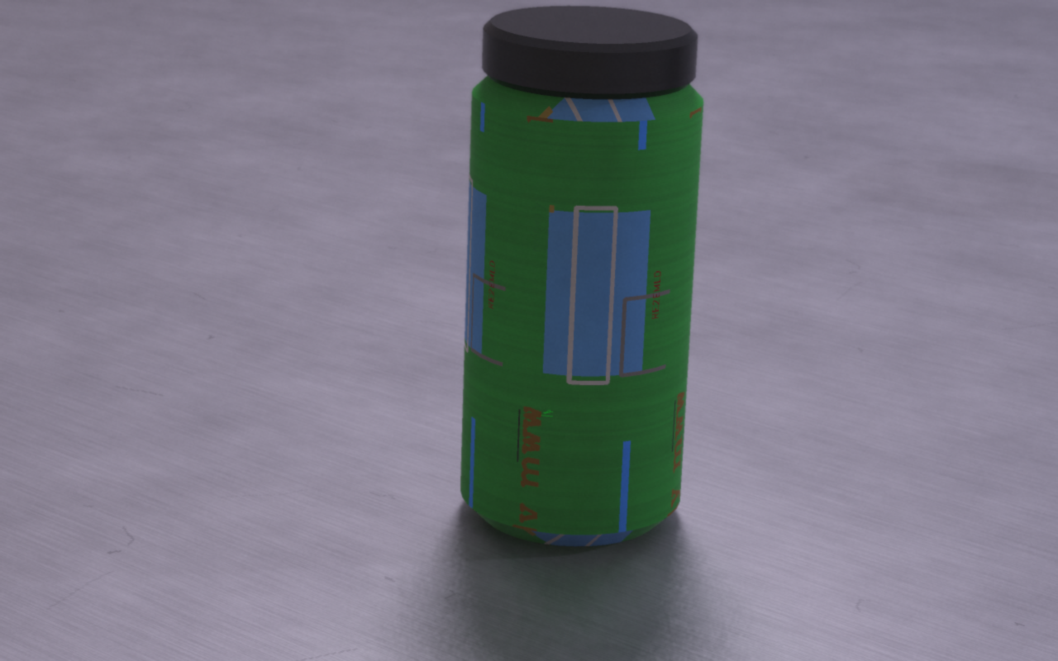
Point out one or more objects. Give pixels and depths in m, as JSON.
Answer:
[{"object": "jar", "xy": [579, 272], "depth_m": 0.644}]

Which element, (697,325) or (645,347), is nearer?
(645,347)

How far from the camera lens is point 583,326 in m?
0.649

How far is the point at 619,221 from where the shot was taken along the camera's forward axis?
64.1 centimetres

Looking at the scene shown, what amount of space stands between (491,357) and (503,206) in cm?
4.4

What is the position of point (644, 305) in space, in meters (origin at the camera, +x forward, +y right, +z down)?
(0.652, 0.031, -0.007)

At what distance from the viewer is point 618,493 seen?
26.24 inches

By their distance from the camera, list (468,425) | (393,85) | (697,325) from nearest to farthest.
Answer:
(468,425) < (697,325) < (393,85)

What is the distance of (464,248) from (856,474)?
269 mm

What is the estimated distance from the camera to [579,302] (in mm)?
647

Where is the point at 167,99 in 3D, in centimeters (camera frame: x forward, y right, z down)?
(119.7, -18.1, -11.6)

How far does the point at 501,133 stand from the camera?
0.643 metres

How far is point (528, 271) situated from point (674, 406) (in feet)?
0.200

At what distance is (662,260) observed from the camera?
65.2 cm

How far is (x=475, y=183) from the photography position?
2.159 feet

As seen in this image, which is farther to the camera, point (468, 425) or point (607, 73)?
point (468, 425)

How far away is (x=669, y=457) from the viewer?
676mm

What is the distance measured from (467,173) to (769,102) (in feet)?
0.757
